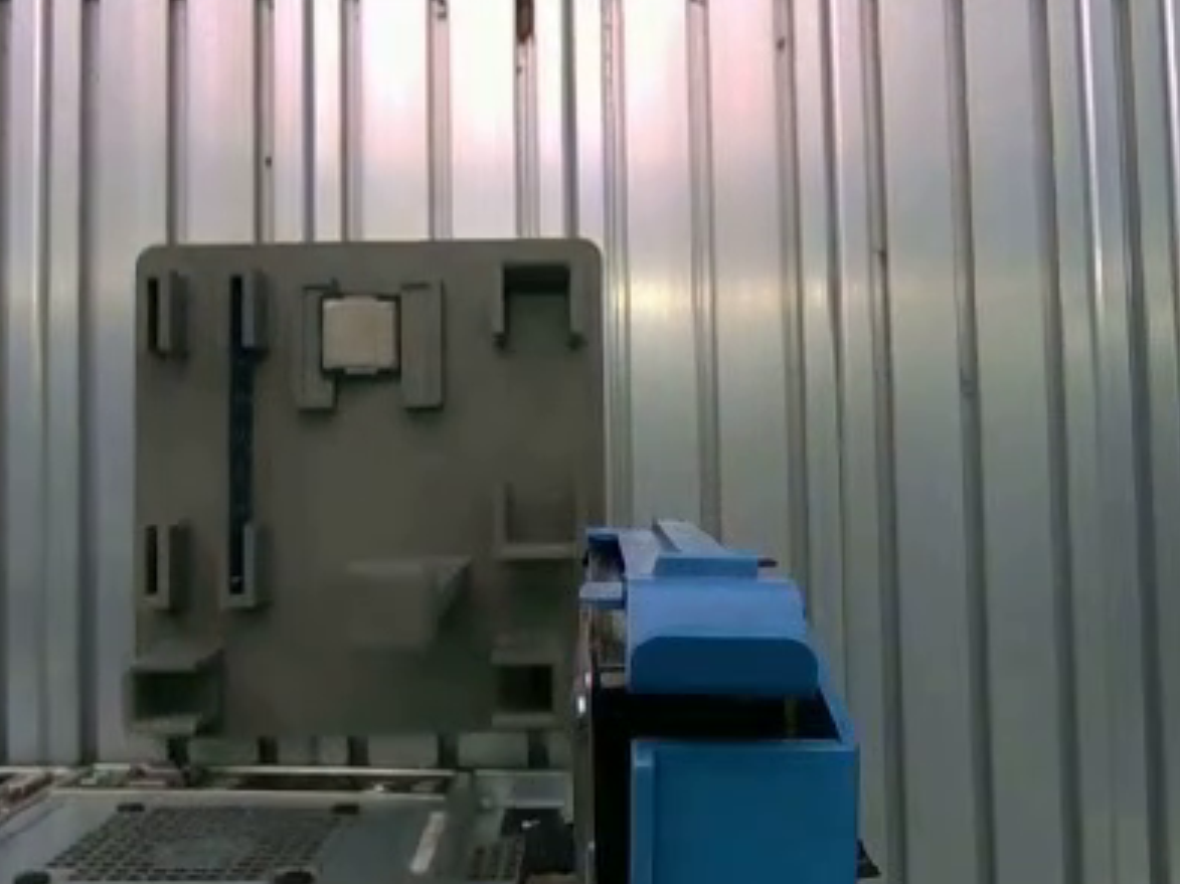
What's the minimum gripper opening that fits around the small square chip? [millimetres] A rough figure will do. 33 millimeters
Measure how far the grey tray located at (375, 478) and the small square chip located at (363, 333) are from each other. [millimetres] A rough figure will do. 64 millimeters
